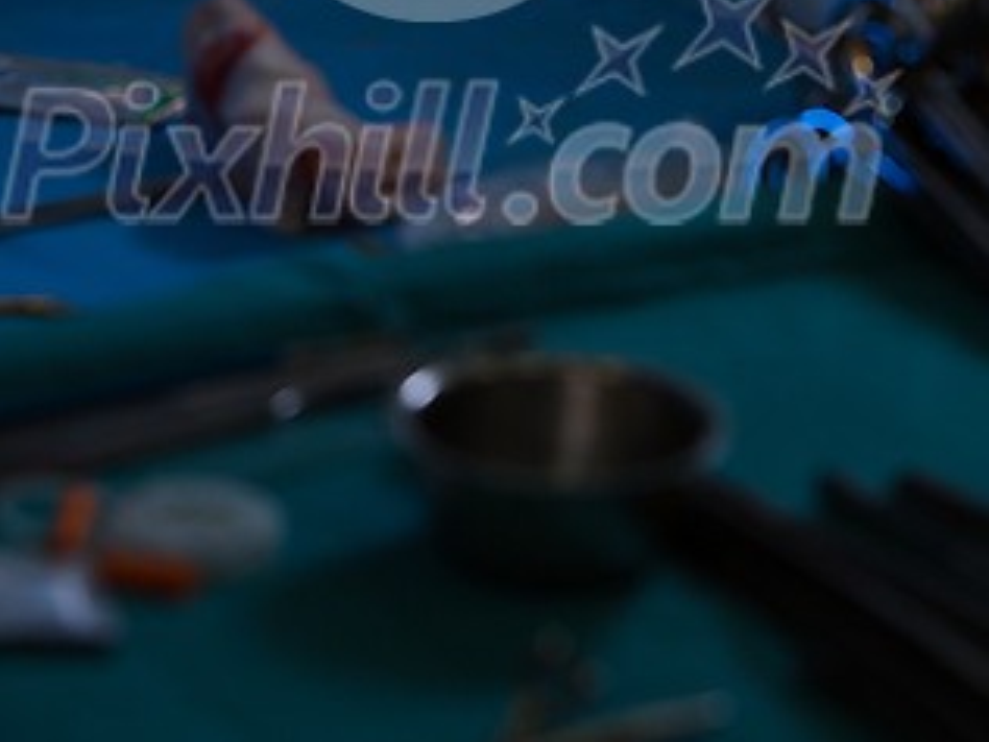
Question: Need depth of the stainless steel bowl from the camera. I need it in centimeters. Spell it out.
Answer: Eighty-seven centimetres

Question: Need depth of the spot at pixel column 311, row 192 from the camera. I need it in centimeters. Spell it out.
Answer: One hundred four centimetres

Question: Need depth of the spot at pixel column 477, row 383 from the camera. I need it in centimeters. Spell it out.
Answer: Eighty-seven centimetres

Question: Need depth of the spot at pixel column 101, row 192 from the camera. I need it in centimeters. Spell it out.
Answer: One hundred seven centimetres

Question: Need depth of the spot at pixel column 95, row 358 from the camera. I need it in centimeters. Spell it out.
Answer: Ninety-two centimetres

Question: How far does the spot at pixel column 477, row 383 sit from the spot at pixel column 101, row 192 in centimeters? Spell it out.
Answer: Twenty-three centimetres

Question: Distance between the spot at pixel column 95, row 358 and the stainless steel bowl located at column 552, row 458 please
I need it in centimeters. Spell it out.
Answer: Thirteen centimetres

